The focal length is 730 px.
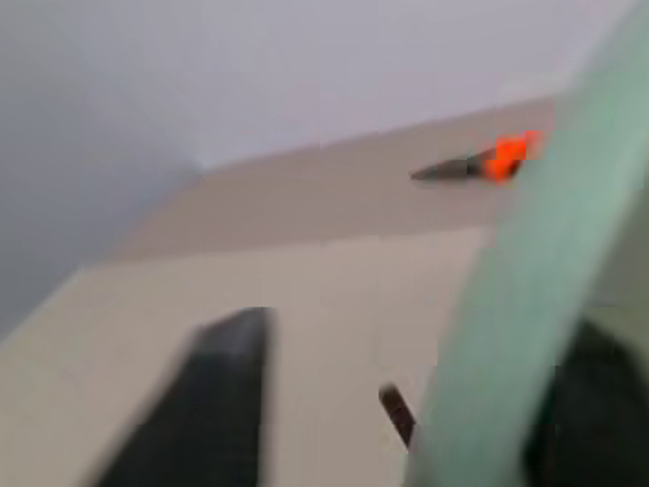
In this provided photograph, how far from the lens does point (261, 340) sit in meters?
0.08

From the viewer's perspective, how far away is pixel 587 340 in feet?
0.24

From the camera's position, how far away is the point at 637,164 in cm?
7.1

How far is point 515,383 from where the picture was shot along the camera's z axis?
0.07 metres

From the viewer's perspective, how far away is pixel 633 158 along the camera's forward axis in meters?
0.07

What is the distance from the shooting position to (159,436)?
0.229 ft

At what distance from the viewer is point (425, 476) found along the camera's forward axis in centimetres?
7.6

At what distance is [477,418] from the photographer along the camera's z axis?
0.07 m
